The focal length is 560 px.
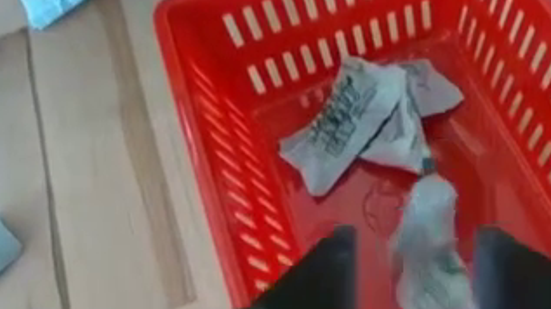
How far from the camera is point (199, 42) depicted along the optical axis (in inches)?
7.69

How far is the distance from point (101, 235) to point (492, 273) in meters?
0.167

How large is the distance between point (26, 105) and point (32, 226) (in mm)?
59

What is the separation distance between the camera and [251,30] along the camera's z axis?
7.86 inches

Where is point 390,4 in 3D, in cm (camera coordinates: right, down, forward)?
(4.3, -5.6, 20.5)

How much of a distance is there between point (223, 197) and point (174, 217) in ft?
0.221

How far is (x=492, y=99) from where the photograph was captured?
20.1 cm

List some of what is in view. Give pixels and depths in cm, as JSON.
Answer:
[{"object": "pale green paper sachet", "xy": [428, 257], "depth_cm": 17.6}]

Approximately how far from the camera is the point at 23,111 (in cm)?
25.9

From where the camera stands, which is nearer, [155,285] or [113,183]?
[155,285]

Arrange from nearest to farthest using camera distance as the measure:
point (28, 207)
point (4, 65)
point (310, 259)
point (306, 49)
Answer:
point (310, 259)
point (306, 49)
point (28, 207)
point (4, 65)

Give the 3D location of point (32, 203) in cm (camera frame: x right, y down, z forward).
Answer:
(-9.3, 1.9, 23.6)

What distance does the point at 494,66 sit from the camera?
194 mm

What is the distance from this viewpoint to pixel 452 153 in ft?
0.652

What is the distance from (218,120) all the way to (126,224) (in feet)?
0.213

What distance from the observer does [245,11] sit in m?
0.194

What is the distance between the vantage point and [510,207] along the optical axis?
18.4cm

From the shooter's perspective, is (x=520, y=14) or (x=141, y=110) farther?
(x=141, y=110)
